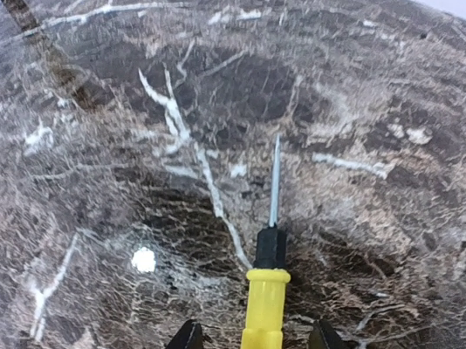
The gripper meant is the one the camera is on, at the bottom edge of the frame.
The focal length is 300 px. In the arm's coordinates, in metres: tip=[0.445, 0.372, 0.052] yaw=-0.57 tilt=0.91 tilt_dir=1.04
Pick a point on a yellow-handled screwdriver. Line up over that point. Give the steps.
Yellow-handled screwdriver: at (269, 277)
Going straight down, the gripper lands at: (259, 332)
Offset right in the picture: about 0.003 m
Offset up in the picture: about 0.022 m
Picture right, in the arm's axes = (cos(yaw), sin(yaw)) = (cos(-0.57), sin(-0.57)) = (0.842, -0.540)
Picture up, in the arm's axes = (-sin(yaw), cos(yaw)) = (0.540, 0.842)
Move = offset right * picture right + offset up * picture up = 0.003 * (0.842, -0.540) + 0.022 * (0.540, 0.842) = (0.014, 0.017) m
Target = tip + move = (0.445, 0.372) + (0.014, 0.017) = (0.459, 0.389) m
Length of the move = sqrt(0.014^2 + 0.017^2) = 0.022 m
Lined up to begin with (within 0.02 m)? 0.022 >= 0.02, so no
